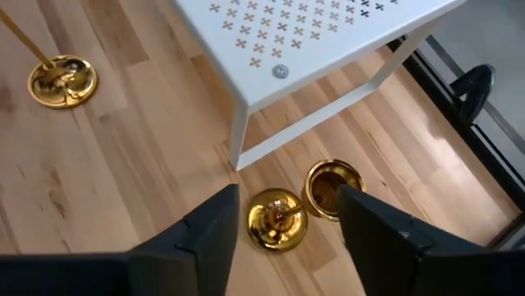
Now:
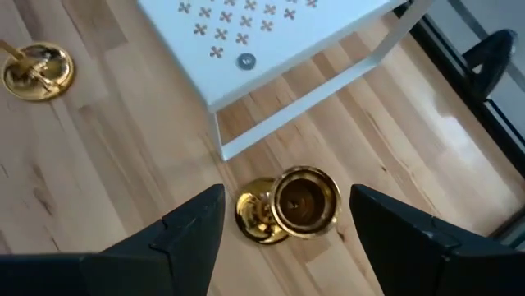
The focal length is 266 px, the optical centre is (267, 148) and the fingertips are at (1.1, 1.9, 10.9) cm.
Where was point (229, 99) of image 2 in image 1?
[266, 102]
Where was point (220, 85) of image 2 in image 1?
[259, 89]
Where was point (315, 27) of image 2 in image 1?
[336, 47]
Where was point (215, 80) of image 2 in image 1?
[254, 84]
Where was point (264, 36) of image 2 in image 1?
[295, 52]
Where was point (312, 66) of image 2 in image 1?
[317, 89]
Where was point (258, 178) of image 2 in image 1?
[268, 188]
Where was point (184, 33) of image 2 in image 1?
[226, 44]
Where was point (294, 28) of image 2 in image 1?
[320, 47]
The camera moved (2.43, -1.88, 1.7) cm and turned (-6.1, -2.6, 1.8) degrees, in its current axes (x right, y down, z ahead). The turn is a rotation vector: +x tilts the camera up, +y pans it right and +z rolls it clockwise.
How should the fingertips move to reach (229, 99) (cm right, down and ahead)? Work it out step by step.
Match in image 1: (266, 102)
Lens distortion: small
Without the rotation = (266, 102) rotated by (6.1, 2.6, -1.8) degrees = (276, 72)
Shift in x = 276 − 229 = 47 px
Pixels from centre = 276 − 267 = 9 px
Depth = (focal length × move right − pixels from centre × move ahead) / shift = (266 × 2.43 − 9 × 1.7) / 47 = (646.38 − 15.3) / 47 = 631.08 / 47 = 13.4 cm
Right of the camera = (x − centre x) × depth / focal length = (229 − 267) × 13.4 / 266 = -1.9 cm
Down from the camera = (y − centre y) × depth / focal length = (99 − 148) × 13.4 / 266 = -2.5 cm
Offset = (right, down, depth) − fingertips = (-1.9, -2.5, 13.4) − (1.1, 1.9, 10.9) = (-3.0, -4.4, 2.5) cm
If I closed now, would that point be between the fingertips? no
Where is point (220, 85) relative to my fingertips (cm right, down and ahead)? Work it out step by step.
Match in image 1: (259, 89)
Lens distortion: small
Without the rotation = (259, 89) rotated by (6.1, 2.6, -1.8) degrees = (269, 59)
Shift in x = 269 − 220 = 49 px
Pixels from centre = 269 − 267 = 2 px
Depth = (focal length × move right − pixels from centre × move ahead) / shift = (266 × 2.43 − 2 × 1.7) / 49 = (646.38 − 3.4) / 49 = 642.98 / 49 = 13.1 cm
Right of the camera = (x − centre x) × depth / focal length = (220 − 267) × 13.1 / 266 = -2.3 cm
Down from the camera = (y − centre y) × depth / focal length = (85 − 148) × 13.1 / 266 = -3.1 cm
Offset = (right, down, depth) − fingertips = (-2.3, -3.1, 13.1) − (1.1, 1.9, 10.9) = (-3.4, -5.0, 2.2) cm
If I closed now, would that point be between the fingertips? no
